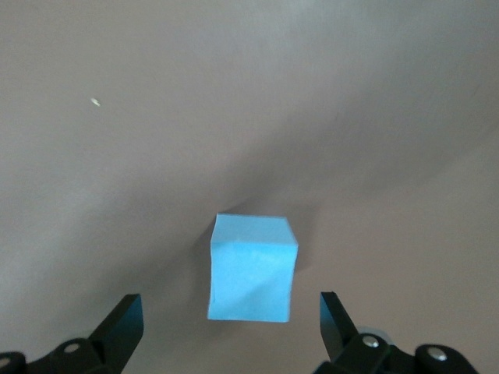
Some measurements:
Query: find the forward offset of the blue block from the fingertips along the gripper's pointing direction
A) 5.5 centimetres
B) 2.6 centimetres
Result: B
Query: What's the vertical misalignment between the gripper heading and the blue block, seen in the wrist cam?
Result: Up: 1.9 centimetres.
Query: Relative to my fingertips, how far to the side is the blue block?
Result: Right: 1.2 centimetres.
